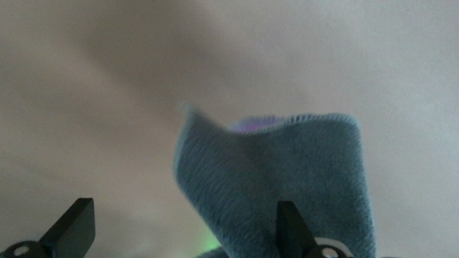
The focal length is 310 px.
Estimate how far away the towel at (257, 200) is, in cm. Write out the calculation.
True size: about 9.6 cm
Opposite edges: (188, 199), (369, 203)
Size in the image = sqrt((369 - 188)^2 + (203 - 199)^2) = 181 px
Distance from the camera = focal length * true size / size in the image = 310 * 9.6 / 181 = 16.4 cm
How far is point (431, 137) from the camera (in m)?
0.489
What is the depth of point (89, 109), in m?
0.411
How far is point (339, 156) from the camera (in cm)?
17.1
